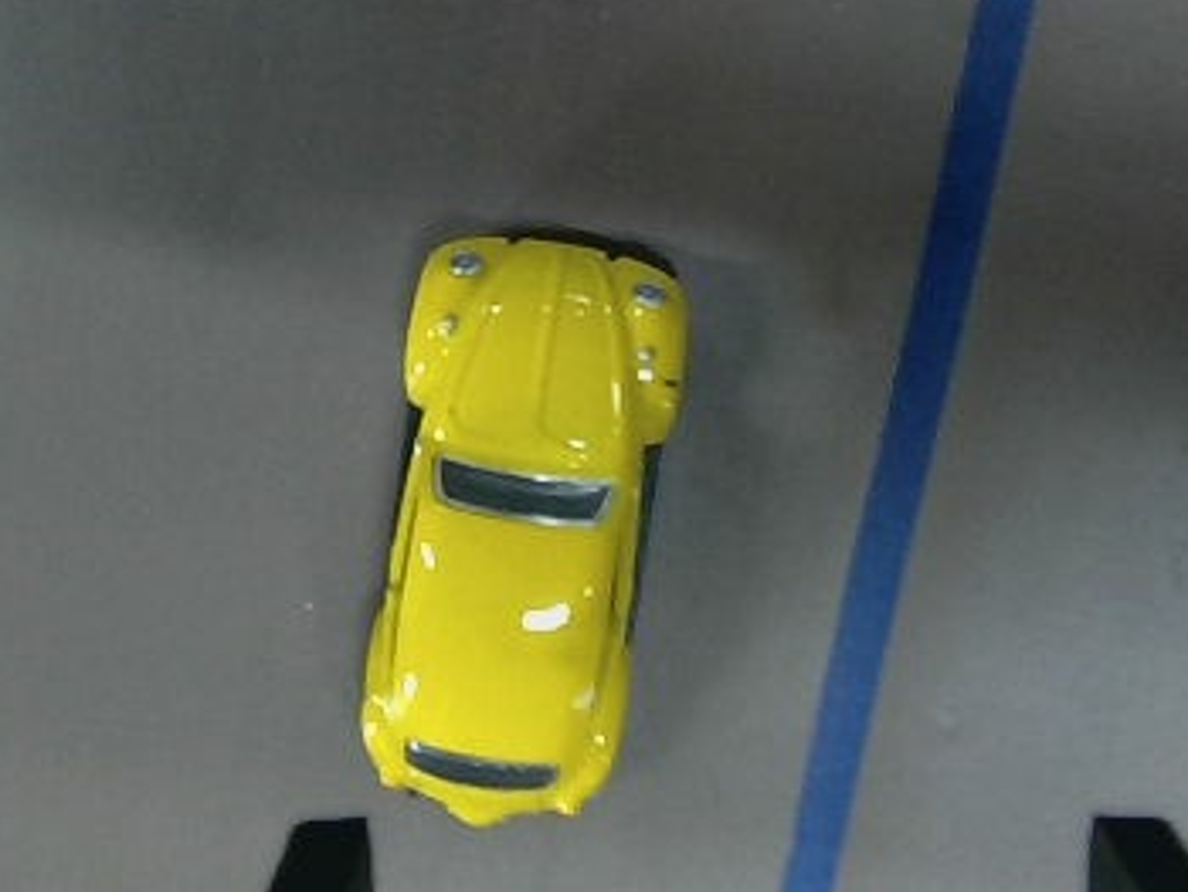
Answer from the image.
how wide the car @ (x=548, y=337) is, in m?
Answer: 0.043
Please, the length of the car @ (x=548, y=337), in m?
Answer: 0.105
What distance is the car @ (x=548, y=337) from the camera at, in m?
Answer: 0.261
